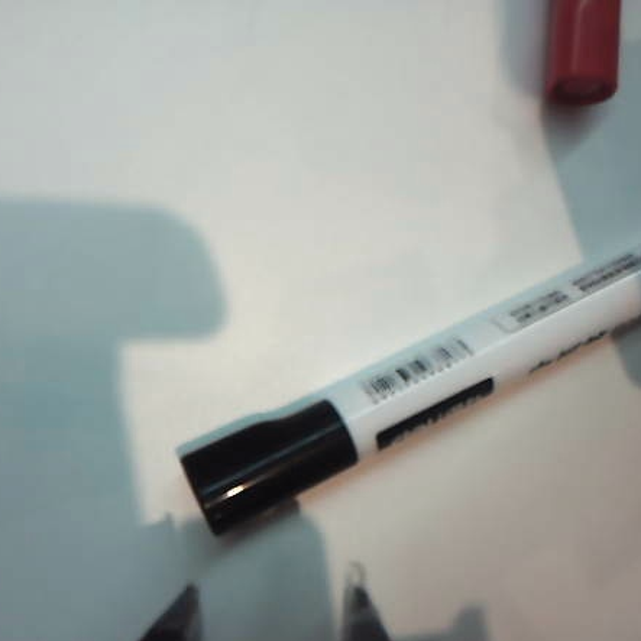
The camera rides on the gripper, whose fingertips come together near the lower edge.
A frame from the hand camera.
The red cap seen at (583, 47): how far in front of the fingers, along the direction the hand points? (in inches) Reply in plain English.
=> Ignoring sideways offset, the red cap seen at (583, 47) is ahead of the fingertips along the approach axis by 3.7 in.
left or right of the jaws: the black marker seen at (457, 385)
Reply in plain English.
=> Measured against the claw, the black marker seen at (457, 385) lies right.
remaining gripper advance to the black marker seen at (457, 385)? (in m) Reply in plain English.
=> Counting only the direction the gripper points, the black marker seen at (457, 385) is ahead of the jaw tips by 0.048 m.
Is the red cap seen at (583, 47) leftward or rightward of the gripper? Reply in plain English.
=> With the gripper as reference, the red cap seen at (583, 47) sits to the right.
